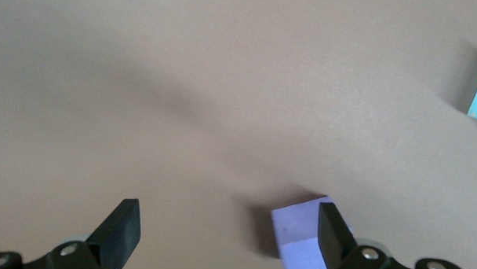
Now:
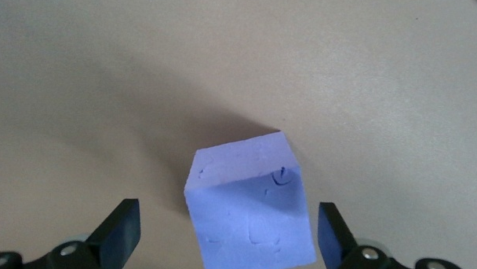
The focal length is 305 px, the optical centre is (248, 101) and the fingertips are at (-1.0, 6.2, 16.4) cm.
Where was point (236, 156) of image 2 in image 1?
[305, 217]
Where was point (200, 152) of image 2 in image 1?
[275, 213]
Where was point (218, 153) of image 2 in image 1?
[289, 214]
